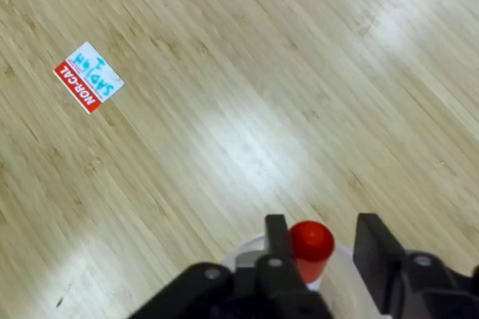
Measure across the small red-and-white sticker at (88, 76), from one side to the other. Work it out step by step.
Actual size ≈ 3.7 cm
Opposite edges: (71, 92), (106, 62)
Size in the image = sqrt((106 - 71)^2 + (92 - 62)^2) = 46 px
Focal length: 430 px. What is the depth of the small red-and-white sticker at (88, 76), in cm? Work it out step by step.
Distance = focal length * actual size / size in the image = 430 * 3.7 / 46 = 34.6 cm
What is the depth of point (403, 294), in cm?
12.4
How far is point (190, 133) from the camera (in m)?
0.328
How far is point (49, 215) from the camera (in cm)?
33.0
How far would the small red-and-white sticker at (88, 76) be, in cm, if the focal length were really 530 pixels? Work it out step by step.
Distance = focal length * actual size / size in the image = 530 * 3.7 / 46 = 42.6 cm
